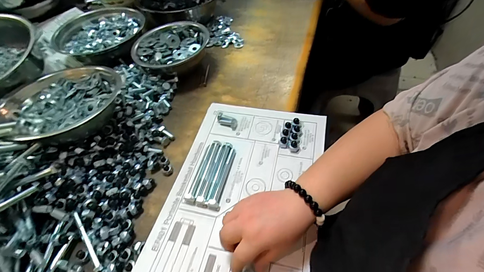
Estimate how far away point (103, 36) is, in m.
0.614
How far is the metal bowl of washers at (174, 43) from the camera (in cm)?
57.9
